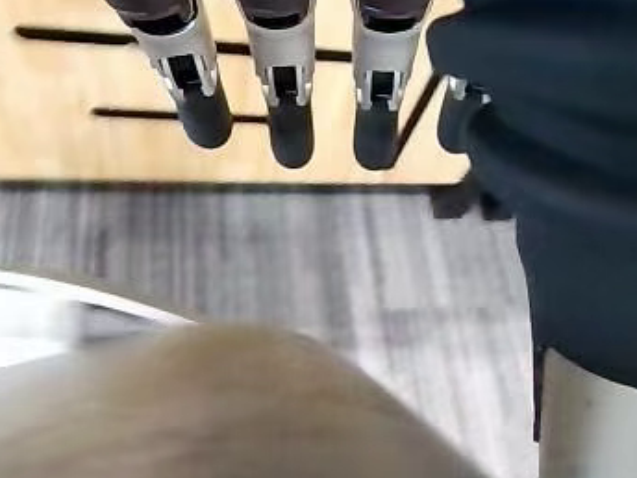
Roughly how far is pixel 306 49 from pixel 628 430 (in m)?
0.110

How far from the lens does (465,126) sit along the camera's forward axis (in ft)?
0.270

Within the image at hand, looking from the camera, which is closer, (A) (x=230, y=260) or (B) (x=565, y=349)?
(B) (x=565, y=349)

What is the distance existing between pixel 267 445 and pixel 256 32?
3.71 inches

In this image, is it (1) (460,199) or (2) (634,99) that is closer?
(2) (634,99)

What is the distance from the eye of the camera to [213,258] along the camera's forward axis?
790 mm

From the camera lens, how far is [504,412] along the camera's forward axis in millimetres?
743

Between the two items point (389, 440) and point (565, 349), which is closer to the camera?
point (565, 349)

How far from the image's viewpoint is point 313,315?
2.526 feet

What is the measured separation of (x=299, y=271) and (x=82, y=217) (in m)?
0.304

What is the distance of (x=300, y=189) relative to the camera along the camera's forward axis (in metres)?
0.865

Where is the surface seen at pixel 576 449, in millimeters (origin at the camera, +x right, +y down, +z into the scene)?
(42, 34, 86)

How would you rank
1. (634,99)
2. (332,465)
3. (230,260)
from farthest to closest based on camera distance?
(230,260)
(332,465)
(634,99)

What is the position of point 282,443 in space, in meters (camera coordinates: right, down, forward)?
(-0.008, 0.046, 0.122)

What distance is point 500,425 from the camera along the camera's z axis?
733 millimetres

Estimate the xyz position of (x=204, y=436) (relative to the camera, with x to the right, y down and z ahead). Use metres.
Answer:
(-0.027, 0.046, 0.129)

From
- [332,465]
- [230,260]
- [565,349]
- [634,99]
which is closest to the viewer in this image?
[634,99]

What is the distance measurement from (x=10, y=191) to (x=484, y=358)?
2.278 ft

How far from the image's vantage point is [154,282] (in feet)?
2.498

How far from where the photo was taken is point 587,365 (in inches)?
3.05

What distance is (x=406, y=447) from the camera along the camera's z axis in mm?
118

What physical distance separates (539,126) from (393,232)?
0.793 metres

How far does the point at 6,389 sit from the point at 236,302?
1.957 ft
